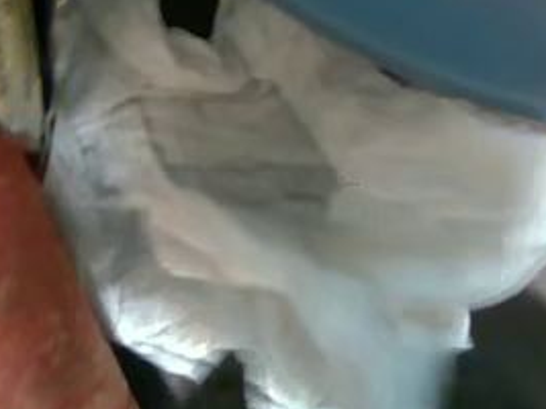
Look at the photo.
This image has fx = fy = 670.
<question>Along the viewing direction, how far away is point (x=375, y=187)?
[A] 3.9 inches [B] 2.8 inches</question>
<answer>A</answer>
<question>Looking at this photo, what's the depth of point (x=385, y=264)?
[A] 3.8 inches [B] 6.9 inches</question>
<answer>A</answer>
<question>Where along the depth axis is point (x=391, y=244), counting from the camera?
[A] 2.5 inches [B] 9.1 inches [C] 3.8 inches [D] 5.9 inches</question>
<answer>C</answer>
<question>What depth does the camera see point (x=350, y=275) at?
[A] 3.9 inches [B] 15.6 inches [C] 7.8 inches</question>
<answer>A</answer>
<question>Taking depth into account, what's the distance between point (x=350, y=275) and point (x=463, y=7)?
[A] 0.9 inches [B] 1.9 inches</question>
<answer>B</answer>
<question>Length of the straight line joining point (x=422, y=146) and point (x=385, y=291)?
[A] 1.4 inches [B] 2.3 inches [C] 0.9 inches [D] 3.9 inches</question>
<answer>C</answer>
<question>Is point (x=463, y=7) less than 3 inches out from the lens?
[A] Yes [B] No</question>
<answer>B</answer>
